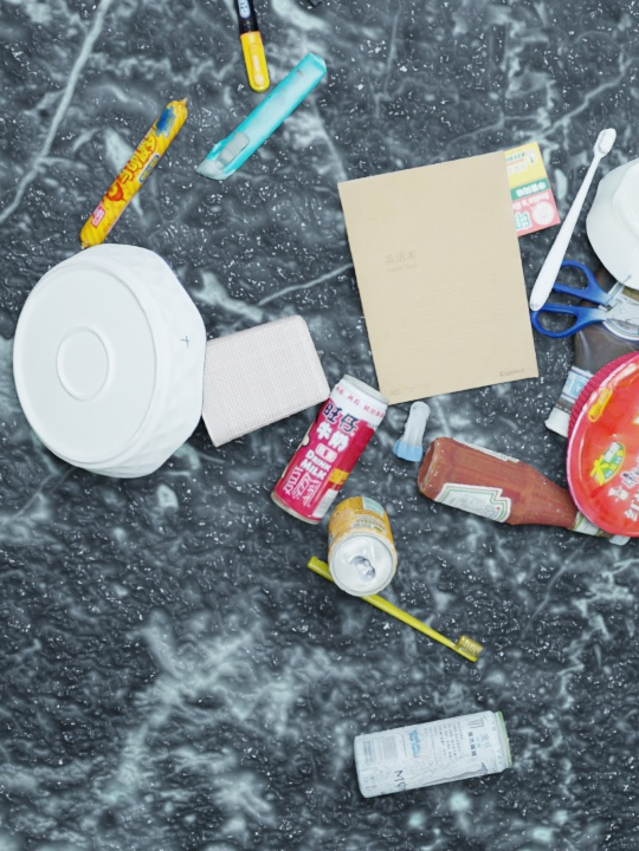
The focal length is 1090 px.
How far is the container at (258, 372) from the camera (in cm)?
97.1
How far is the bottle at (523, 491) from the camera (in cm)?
101.6
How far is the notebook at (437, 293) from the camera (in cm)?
98.4
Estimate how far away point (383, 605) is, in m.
1.037
